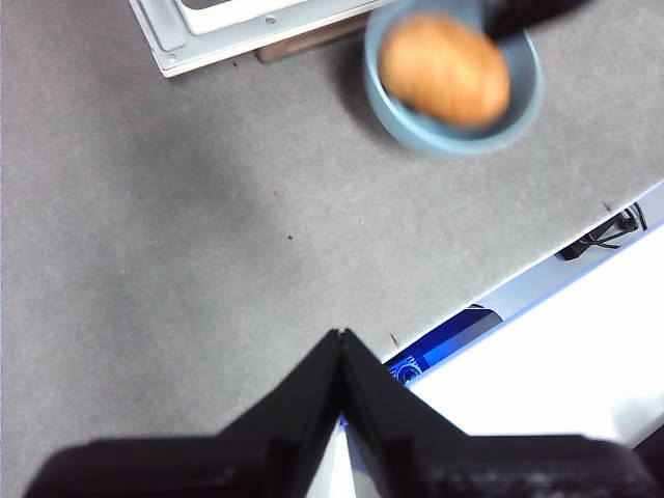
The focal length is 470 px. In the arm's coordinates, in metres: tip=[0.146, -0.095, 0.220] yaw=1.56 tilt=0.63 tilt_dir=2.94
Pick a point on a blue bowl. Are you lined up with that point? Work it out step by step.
Blue bowl: pixel (420, 132)
Where the gripper would land if it went straight down: (301, 371)
Error right in the image ≈ 0.078 m
Error up in the image ≈ 0.160 m
Image right, in the arm's axes = (cos(yaw), sin(yaw)) = (cos(1.56), sin(1.56)) = (0.011, 1.000)
Image up, in the arm's axes = (-sin(yaw), cos(yaw)) = (-1.000, 0.011)
Move = error right × image right + error up × image up = 0.078 × (0.011, 1.000) + 0.160 × (-1.000, 0.011) = (-0.159, 0.080) m
Goal = tip + move = (0.146, -0.095) + (-0.159, 0.080) = (-0.013, -0.015) m
Distance to move = √((-0.159)² + 0.080²) = 0.178 m
Lined up (within 0.02 m)? 0.178 ≥ 0.02, so no
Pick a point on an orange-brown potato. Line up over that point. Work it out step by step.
Orange-brown potato: pixel (439, 64)
Where the gripper would land if it went straight down: (301, 371)
Error right in the image ≈ 0.085 m
Error up in the image ≈ 0.196 m
Image right, in the arm's axes = (cos(yaw), sin(yaw)) = (cos(1.56), sin(1.56)) = (0.011, 1.000)
Image up, in the arm's axes = (-sin(yaw), cos(yaw)) = (-1.000, 0.011)
Move = error right × image right + error up × image up = 0.085 × (0.011, 1.000) + 0.196 × (-1.000, 0.011) = (-0.195, 0.087) m
Goal = tip + move = (0.146, -0.095) + (-0.195, 0.087) = (-0.049, -0.008) m
Distance to move = √((-0.195)² + 0.087²) = 0.214 m
Already lined up (within 0.02 m)? 0.214 ≥ 0.02, so no
